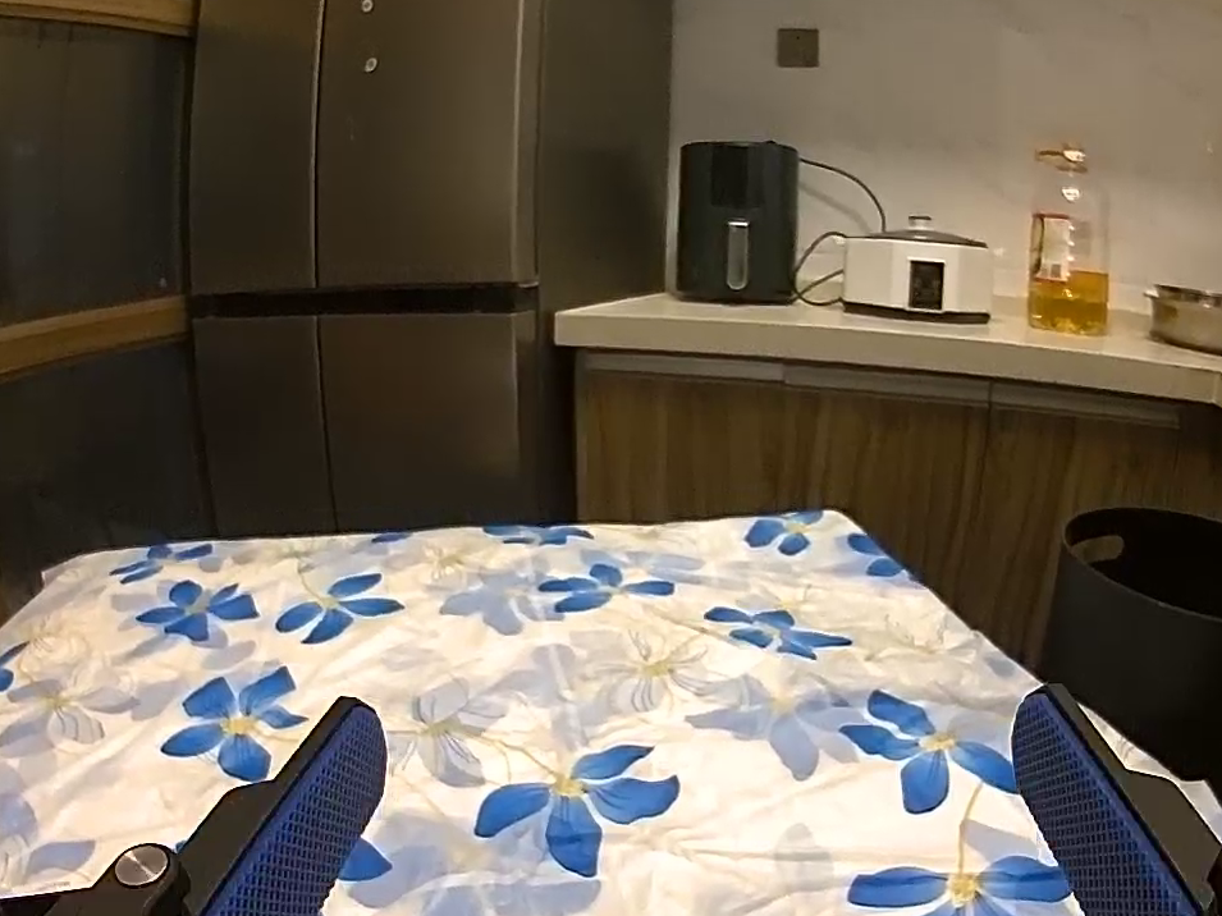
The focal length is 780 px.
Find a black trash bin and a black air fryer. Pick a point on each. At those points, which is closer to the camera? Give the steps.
Black trash bin: at (1189, 630), depth ≈ 39.4 cm
Black air fryer: at (741, 202), depth ≈ 133.2 cm
Comparison: 39.4 < 133.2
Closer to the camera: black trash bin
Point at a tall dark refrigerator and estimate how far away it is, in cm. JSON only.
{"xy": [435, 17], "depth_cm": 91.4}
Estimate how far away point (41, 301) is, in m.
0.922
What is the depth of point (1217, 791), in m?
0.413
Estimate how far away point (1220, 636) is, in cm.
38.3
